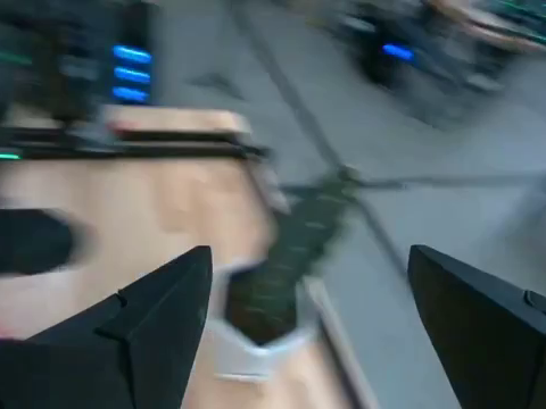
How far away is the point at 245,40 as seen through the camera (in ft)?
11.386

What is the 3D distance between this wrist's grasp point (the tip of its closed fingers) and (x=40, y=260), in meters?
0.205

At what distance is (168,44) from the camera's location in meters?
2.960

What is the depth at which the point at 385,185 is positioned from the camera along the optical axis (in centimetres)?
260.5

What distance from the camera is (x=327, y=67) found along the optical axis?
3.721 m

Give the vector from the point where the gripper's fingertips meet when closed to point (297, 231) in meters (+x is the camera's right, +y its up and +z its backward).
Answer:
(0.011, -0.009, -0.263)

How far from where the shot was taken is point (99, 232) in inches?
25.39

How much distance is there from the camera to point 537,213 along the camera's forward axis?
9.621ft

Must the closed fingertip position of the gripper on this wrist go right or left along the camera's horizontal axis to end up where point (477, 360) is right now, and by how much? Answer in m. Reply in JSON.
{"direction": "right", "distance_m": 0.029}

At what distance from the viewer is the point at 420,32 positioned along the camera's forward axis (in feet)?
11.039

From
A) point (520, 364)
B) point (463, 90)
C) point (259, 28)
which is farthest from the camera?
point (259, 28)

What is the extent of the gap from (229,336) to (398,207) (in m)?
2.232

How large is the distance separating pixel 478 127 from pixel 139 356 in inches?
172.34

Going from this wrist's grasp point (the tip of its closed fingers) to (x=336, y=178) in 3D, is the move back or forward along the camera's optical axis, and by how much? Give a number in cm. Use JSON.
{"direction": "forward", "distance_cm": 23.8}

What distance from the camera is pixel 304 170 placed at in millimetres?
2460

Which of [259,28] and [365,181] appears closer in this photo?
[365,181]

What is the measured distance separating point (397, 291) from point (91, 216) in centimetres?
170.1

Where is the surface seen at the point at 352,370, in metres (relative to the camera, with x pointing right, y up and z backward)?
(0.127, -0.267, -0.591)

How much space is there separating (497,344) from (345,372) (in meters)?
0.578

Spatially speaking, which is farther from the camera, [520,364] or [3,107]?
[3,107]

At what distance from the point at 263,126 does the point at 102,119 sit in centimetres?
193.7

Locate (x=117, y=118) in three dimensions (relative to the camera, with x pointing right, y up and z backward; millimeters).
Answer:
(-346, 192, -835)

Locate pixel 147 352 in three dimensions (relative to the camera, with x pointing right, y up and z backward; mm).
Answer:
(-22, -27, -67)

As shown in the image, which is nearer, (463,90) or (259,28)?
(463,90)

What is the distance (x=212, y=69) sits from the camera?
2922 millimetres

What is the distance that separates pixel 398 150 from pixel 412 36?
4.002 feet

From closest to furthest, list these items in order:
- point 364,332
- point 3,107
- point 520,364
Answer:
point 520,364, point 3,107, point 364,332
